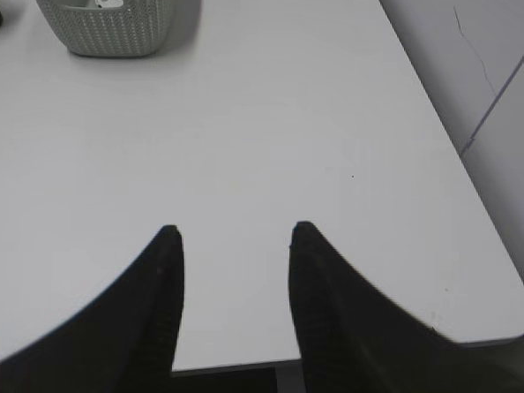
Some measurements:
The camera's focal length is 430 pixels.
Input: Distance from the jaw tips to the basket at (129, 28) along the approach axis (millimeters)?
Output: About 406 mm.
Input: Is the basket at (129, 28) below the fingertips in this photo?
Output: No.
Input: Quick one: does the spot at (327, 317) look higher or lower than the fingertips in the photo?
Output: Lower.
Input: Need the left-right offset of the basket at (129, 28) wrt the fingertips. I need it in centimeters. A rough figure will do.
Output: Left: 11 cm.
